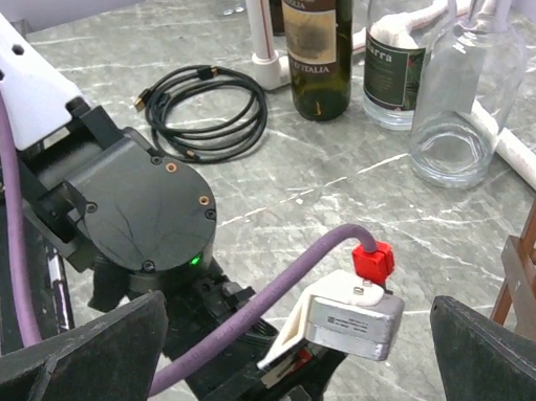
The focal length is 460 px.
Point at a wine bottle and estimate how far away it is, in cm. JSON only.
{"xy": [331, 52], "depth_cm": 48.8}
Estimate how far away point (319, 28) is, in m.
0.462
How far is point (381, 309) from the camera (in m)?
0.219
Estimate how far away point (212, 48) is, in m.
0.670
